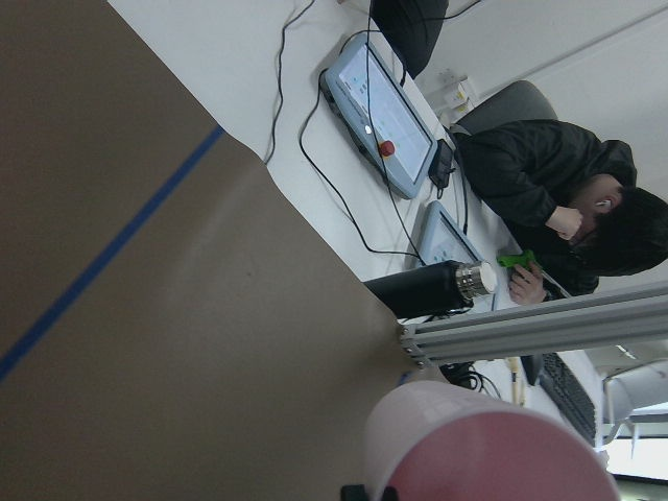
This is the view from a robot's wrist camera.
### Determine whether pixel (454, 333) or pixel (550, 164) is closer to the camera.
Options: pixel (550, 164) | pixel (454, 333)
pixel (454, 333)

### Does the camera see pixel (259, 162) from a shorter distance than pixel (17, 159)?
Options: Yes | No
No

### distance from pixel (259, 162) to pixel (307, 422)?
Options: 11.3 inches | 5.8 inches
11.3 inches

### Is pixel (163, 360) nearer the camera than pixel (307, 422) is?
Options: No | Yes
Yes

